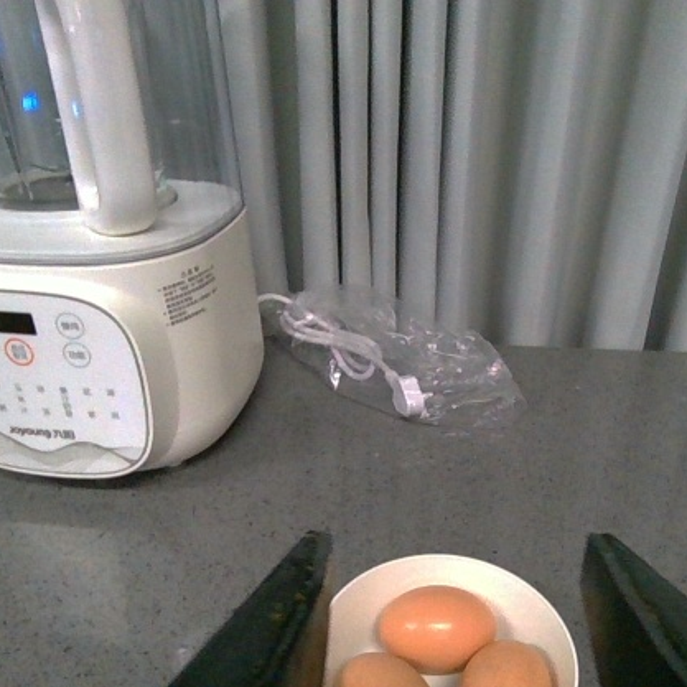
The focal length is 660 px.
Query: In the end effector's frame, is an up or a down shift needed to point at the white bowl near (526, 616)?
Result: In the gripper frame, pointing straight at the white bowl near (526, 616) requires the gripper to move down.
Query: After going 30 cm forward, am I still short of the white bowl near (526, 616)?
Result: No.
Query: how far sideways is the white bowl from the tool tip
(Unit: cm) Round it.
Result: Centering the tool tip on the white bowl calls for a sideways translation of 6 cm to the right.
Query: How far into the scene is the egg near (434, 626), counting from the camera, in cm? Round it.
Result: From the viewpoint of this photo, the egg near (434, 626) is 31 cm away.
